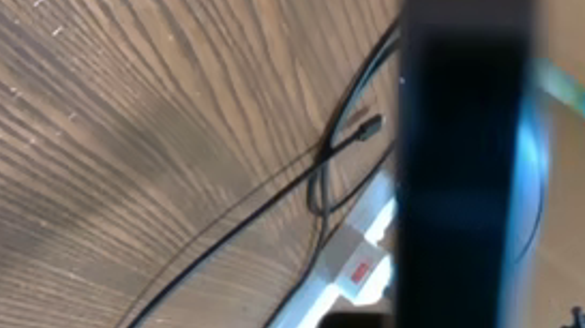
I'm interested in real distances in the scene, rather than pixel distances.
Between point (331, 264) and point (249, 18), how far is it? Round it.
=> 35 cm
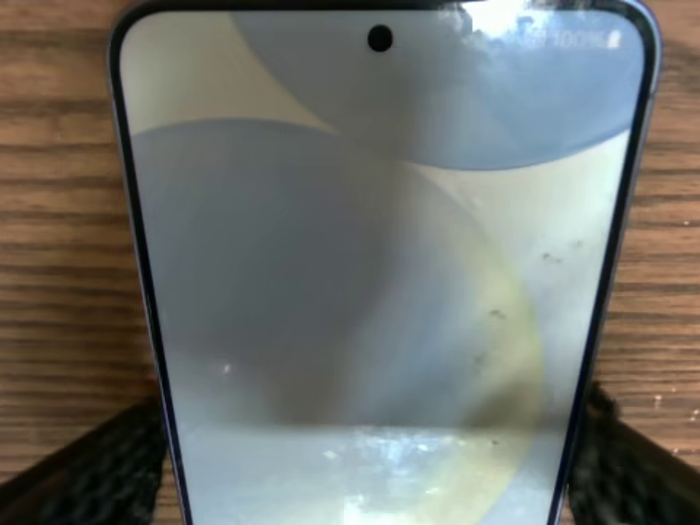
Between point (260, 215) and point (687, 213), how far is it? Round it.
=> 7 cm
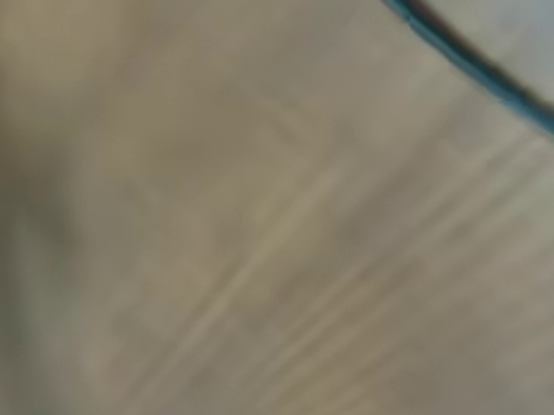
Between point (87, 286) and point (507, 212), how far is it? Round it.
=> 24 cm
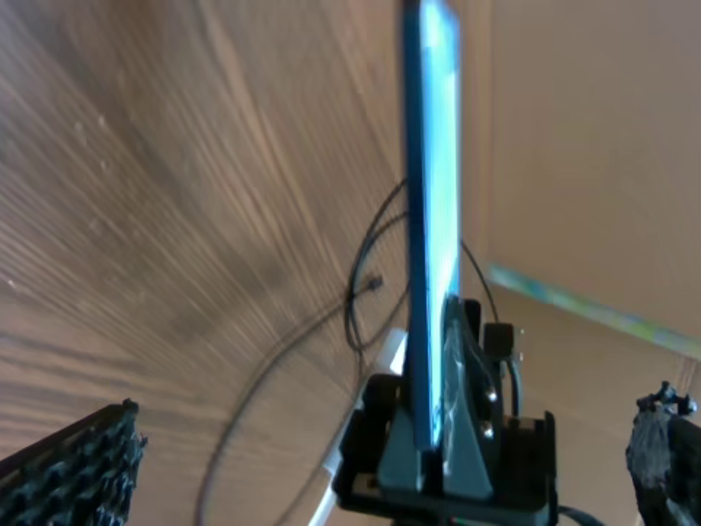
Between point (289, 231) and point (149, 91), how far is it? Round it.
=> 16 cm
